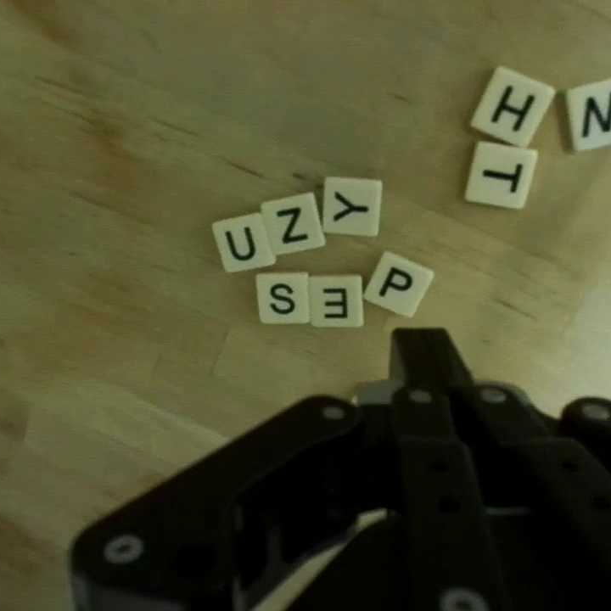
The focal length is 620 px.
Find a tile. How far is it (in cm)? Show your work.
Pixel: (516, 98)
Edges: (484, 94), (541, 120)
Size in pixels = √((541 − 484)² + (120 − 94)²) = 63 px
True size ≈ 1.9 cm
Depth = focal length × true size ÷ size in pixels = 620 × 1.9 ÷ 63 = 18.7 cm
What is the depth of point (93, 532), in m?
0.089
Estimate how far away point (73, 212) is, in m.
0.227
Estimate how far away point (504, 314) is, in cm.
21.6
